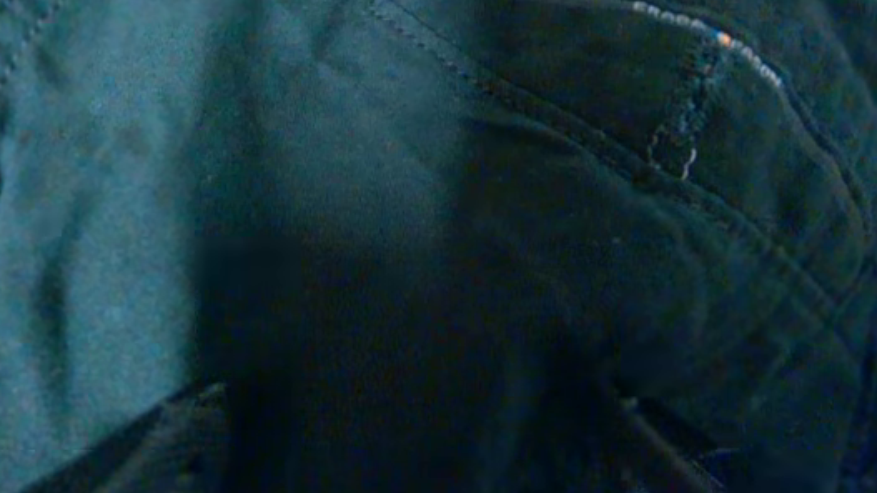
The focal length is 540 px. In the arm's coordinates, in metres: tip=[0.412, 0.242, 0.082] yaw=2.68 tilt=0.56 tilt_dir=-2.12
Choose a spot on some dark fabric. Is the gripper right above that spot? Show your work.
Dark fabric: pixel (317, 160)
Going straight down, the gripper lands at: (405, 395)
Offset right in the picture: about -0.020 m
Offset up in the picture: about 0.048 m
Picture right, in the arm's axes = (cos(yaw), sin(yaw)) = (cos(2.68), sin(2.68)) = (-0.895, 0.445)
Picture up, in the arm's axes = (-sin(yaw), cos(yaw)) = (-0.445, -0.895)
Move = offset right * picture right + offset up * picture up = -0.020 * (-0.895, 0.445) + 0.048 * (-0.445, -0.895) = (-0.003, -0.052) m
Goal = tip + move = (0.412, 0.242) + (-0.003, -0.052) = (0.409, 0.190) m
Distance to move = sqrt((-0.003)^2 + (-0.052)^2) = 0.052 m
Lined up (within 0.02 m)? 0.052 >= 0.02, so no
